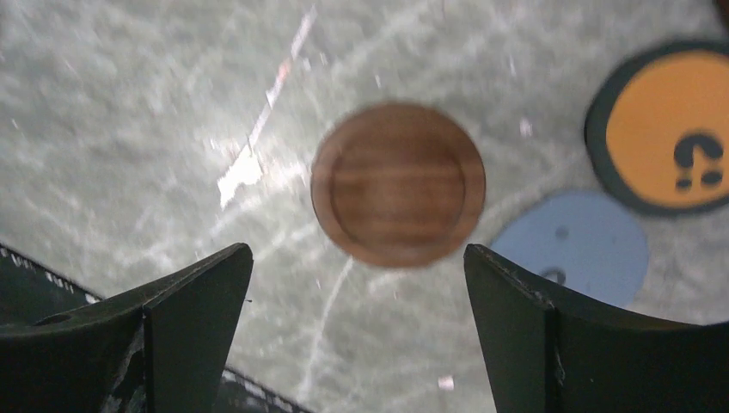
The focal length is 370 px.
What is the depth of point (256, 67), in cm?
18.8
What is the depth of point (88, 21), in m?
0.189
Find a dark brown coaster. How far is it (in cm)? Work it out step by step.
Location: (398, 176)
Edges: (311, 184), (485, 184)
Size in the image = 485 - 311 = 174 px
Physical size ~ 9.2 cm
Depth = focal length * physical size / size in the image = 370 * 9.2 / 174 = 19.6 cm
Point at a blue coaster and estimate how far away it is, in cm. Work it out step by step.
Location: (575, 241)
Edges: (523, 214), (647, 267)
Size in the image = sqrt((647 - 523)**2 + (267 - 214)**2) = 135 px
Physical size ~ 7.3 cm
Depth = focal length * physical size / size in the image = 370 * 7.3 / 135 = 20.0 cm
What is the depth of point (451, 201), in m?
0.196
